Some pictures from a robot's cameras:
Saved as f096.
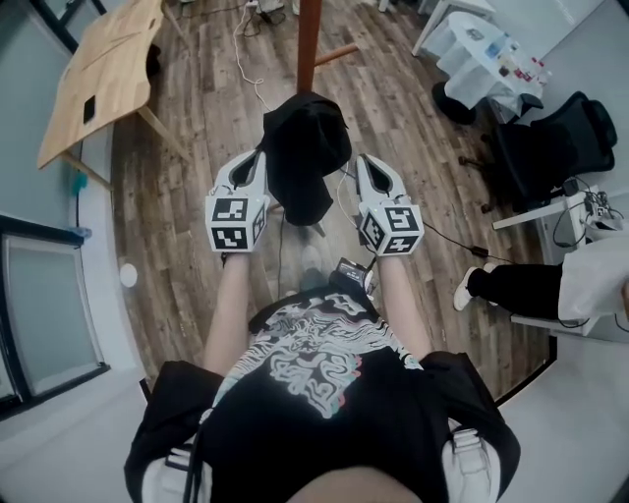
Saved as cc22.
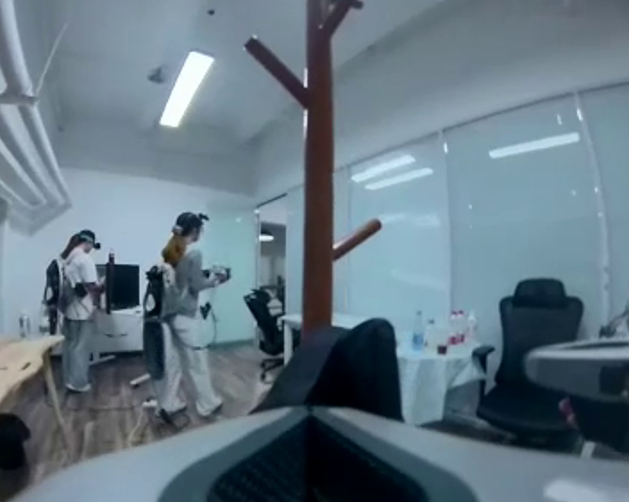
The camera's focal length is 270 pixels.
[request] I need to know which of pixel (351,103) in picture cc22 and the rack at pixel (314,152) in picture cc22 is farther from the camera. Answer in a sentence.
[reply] For pixel (351,103) in picture cc22 versus the rack at pixel (314,152) in picture cc22, the deeper object is pixel (351,103) in picture cc22.
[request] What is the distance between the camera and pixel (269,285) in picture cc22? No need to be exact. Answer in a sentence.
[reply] The z-distance from the camera to pixel (269,285) in picture cc22 is 4.5 metres.
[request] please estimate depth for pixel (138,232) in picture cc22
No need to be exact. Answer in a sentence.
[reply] The distance between the lens and pixel (138,232) in picture cc22 is 3.5 metres.
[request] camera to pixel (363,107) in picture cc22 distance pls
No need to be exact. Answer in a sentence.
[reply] Pixel (363,107) in picture cc22 has a depth from the camera of 3.0 metres.
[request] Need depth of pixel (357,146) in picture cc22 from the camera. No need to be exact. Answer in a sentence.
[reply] Seen from the camera, pixel (357,146) in picture cc22 lies at a depth of 3.0 metres.
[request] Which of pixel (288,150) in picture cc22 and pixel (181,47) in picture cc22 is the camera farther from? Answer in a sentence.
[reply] From the camera's viewpoint, the farther of pixel (288,150) in picture cc22 and pixel (181,47) in picture cc22 is pixel (288,150) in picture cc22.
